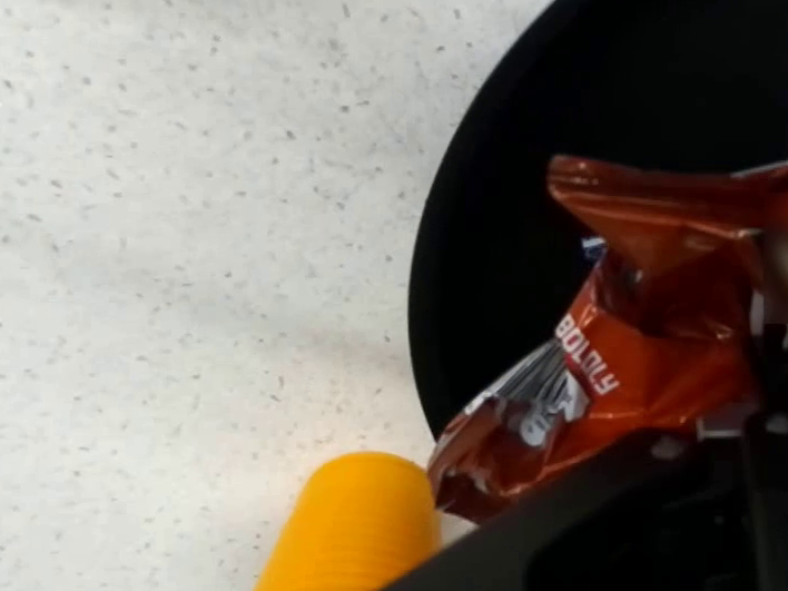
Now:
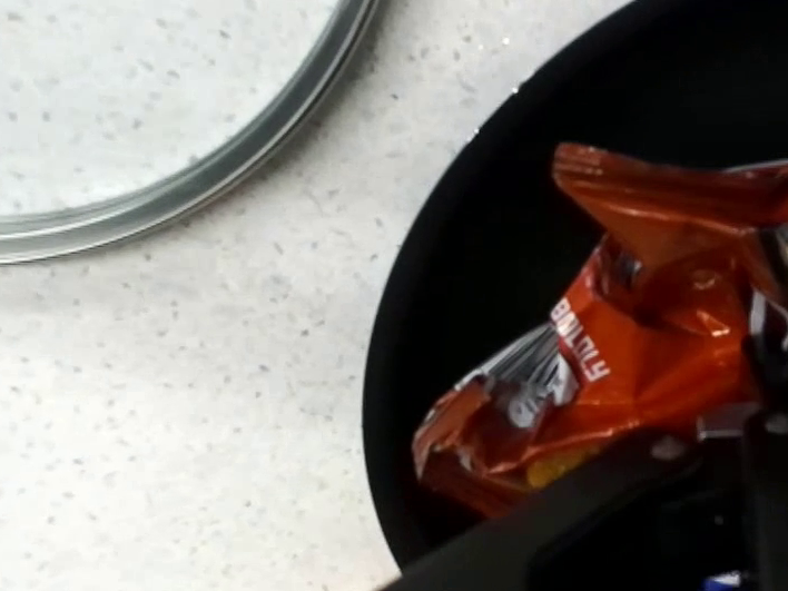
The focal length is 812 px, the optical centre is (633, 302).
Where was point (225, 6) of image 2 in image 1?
out of view
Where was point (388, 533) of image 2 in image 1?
[413, 319]
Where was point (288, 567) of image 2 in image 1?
[250, 351]
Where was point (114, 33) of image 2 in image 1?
out of view
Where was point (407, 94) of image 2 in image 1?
out of view
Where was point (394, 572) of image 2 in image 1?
[356, 381]
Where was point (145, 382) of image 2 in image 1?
[157, 115]
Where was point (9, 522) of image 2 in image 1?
out of view
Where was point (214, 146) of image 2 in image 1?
out of view
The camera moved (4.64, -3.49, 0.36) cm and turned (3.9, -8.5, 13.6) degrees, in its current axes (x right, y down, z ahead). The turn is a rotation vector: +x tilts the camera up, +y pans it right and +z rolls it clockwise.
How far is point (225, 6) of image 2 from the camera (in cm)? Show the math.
Match in image 1: out of view, so can't triangulate
Depth by eye ≈ 22.3 cm
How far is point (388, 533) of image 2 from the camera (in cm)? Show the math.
Match in image 1: (413, 319)
Lens distortion: small
Without the rotation = (413, 319) rotated by (-3.9, 8.5, -13.6) degrees = (553, 409)
Shift in x = 553 - 388 = 165 px
Pixels from centre = 553 - 633 = -80 px
Depth = (focal length · move right - pixels from centre · move ahead) / shift = (812 · 4.64 - (-80) · 0.36) / 165 = (3767.68 - (-28.8)) / 165 = 3796.48 / 165 = 23.0 cm
